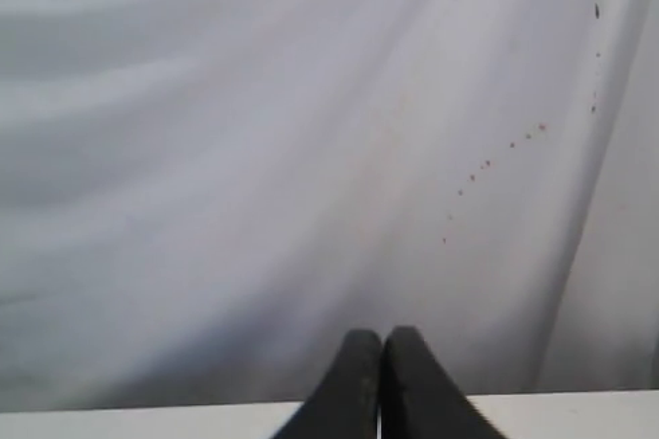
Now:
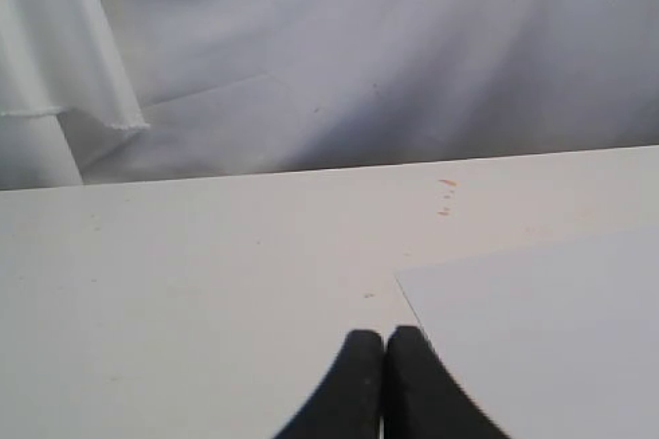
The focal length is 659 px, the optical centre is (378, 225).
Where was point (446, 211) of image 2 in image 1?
out of view
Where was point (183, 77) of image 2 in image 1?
[18, 287]
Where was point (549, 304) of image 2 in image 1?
out of view
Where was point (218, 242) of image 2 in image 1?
out of view
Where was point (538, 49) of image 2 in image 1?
[381, 290]
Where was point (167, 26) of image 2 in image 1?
[9, 237]
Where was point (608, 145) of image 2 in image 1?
hidden
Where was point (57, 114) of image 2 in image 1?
out of view
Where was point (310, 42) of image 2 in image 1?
[162, 266]
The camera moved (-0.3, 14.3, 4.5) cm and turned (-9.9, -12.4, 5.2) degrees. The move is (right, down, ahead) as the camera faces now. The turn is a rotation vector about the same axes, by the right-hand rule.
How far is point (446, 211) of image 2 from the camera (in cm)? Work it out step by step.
Same point in image 1: out of view, so can't triangulate
Depth by eye ≈ 61.2 cm
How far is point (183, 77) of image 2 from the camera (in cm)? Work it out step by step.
Same point in image 1: (18, 287)
Lens distortion: small
Without the rotation = (18, 287) rotated by (9.9, 12.4, -5.2) degrees = (189, 196)
Parallax in y = 196 − 77 = 119 px
Pixels from centre = 196 − 225 = -29 px
Depth = (focal length × move down − pixels from centre × move ahead) ÷ parallax = (659 × 14.3 − (-29) × 4.5) ÷ 119 = (9423.7 − (-130.5)) ÷ 119 = 9554.2 ÷ 119 = 80.3 cm
